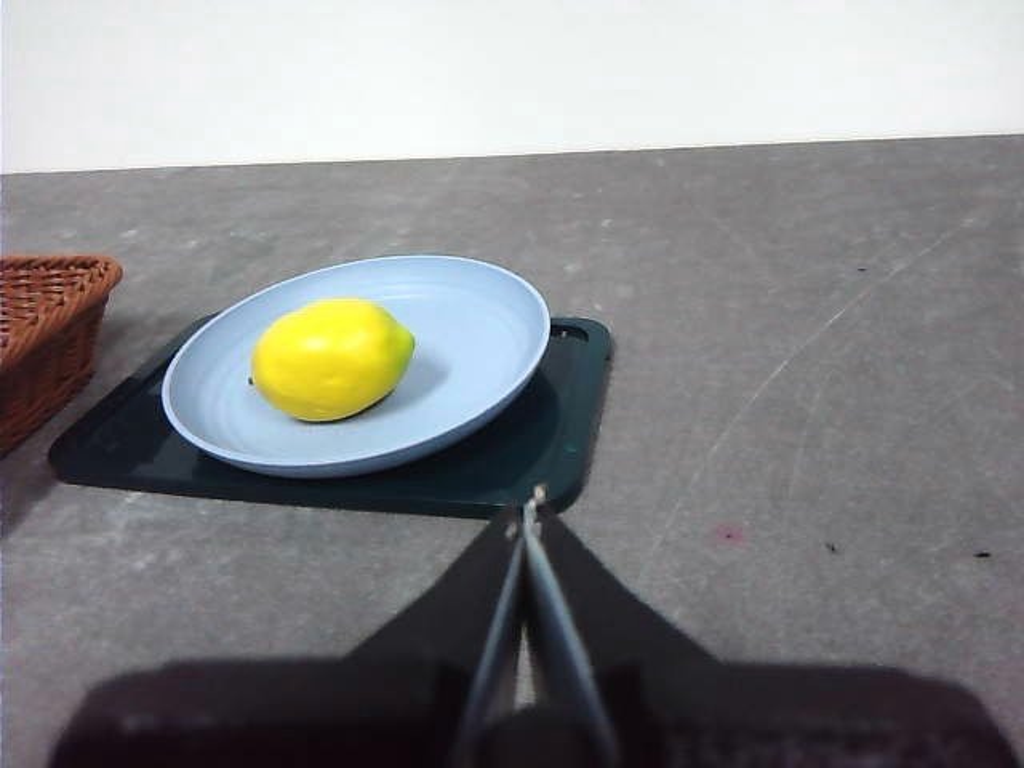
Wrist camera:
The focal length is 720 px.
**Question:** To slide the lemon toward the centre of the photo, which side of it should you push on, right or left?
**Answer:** left

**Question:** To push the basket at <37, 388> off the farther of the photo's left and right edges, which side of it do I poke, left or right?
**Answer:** left

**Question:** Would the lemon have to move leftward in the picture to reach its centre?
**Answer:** no

